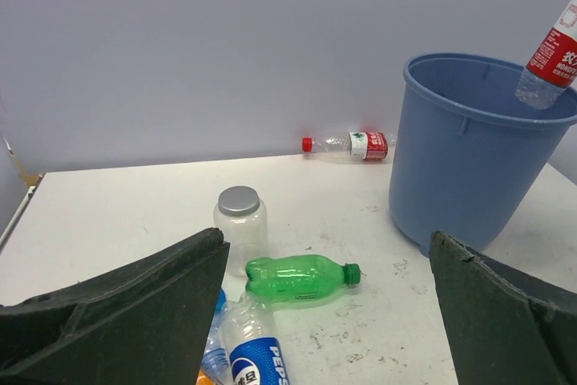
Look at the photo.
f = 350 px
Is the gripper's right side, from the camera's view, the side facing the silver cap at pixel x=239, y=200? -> No
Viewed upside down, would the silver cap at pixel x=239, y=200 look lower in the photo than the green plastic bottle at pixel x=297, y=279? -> Yes
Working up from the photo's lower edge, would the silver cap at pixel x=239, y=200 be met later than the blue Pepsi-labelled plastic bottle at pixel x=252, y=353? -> Yes
